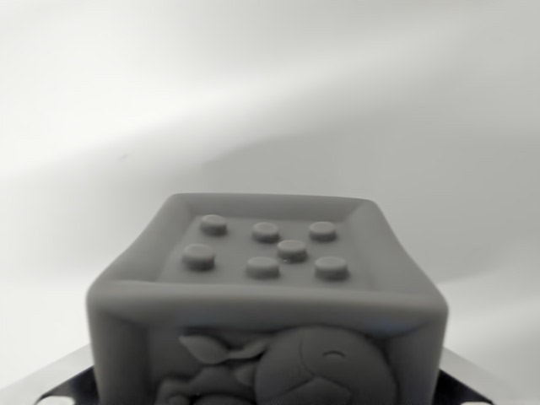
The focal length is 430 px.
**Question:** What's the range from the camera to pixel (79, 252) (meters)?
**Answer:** About 0.153 m

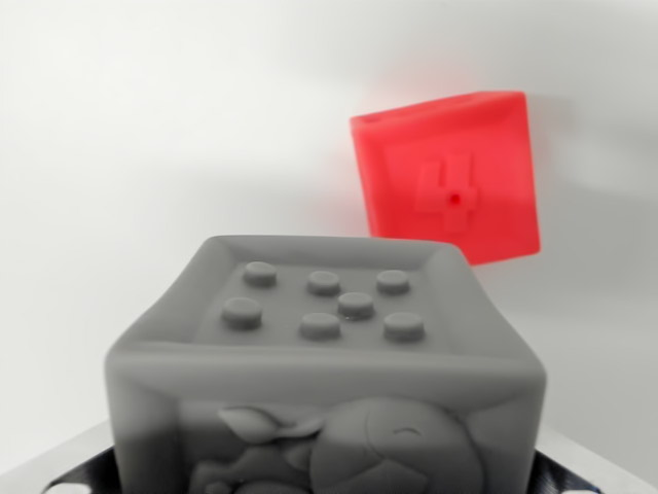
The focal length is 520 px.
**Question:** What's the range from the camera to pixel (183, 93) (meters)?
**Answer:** About 0.213 m

